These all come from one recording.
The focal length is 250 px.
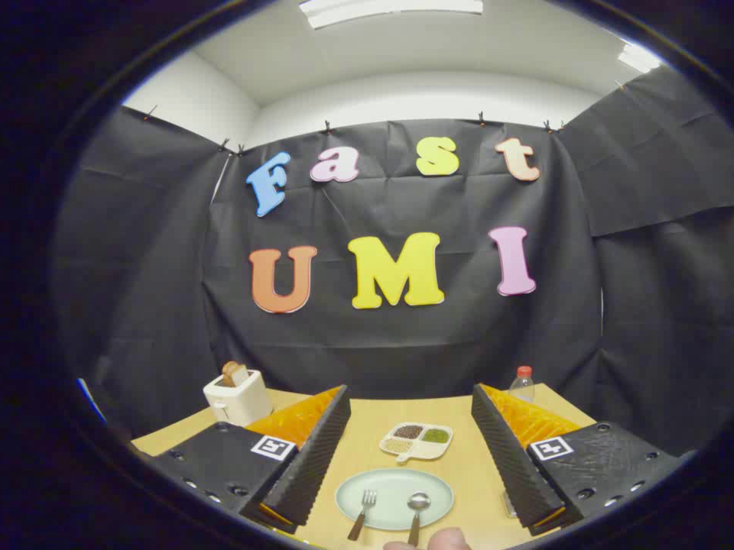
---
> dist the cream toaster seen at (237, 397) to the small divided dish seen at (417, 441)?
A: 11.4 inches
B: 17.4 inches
B: 17.4 inches
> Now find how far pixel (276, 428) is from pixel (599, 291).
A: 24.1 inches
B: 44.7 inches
B: 44.7 inches
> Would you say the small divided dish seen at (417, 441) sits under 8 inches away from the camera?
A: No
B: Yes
A: No
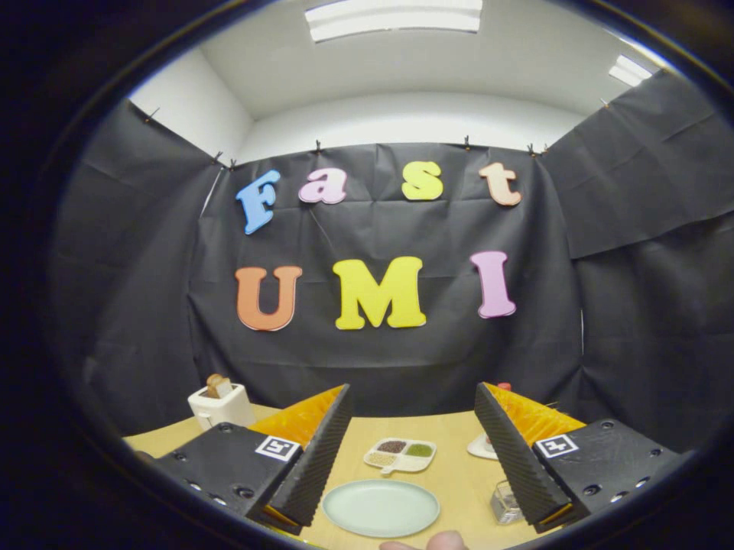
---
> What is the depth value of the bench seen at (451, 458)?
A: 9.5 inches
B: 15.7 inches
B: 15.7 inches
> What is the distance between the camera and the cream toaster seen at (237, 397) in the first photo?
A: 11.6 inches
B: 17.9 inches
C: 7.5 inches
B: 17.9 inches
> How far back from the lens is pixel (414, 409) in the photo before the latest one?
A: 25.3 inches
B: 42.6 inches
A: 25.3 inches
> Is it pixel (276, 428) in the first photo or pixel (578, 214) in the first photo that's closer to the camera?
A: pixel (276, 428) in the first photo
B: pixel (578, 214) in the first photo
A: pixel (276, 428) in the first photo
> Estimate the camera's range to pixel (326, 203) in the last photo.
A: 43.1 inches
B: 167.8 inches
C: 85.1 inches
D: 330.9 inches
A: 43.1 inches
